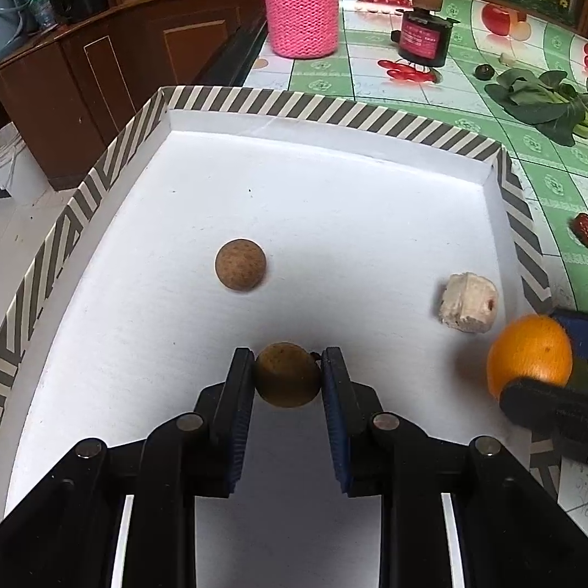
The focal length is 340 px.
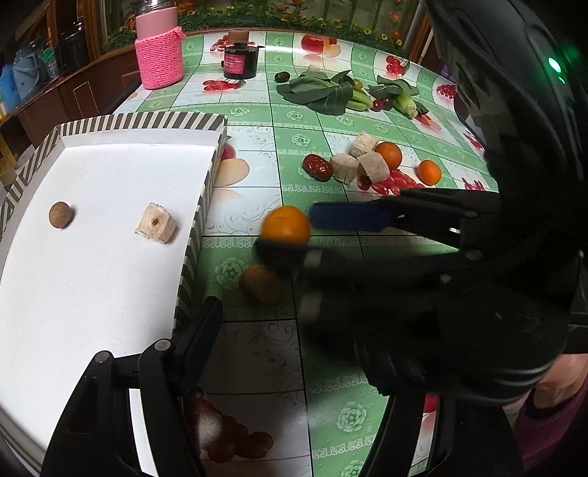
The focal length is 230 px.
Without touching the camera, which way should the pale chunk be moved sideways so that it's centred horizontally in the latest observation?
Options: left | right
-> right
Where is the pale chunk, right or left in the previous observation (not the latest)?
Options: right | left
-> right
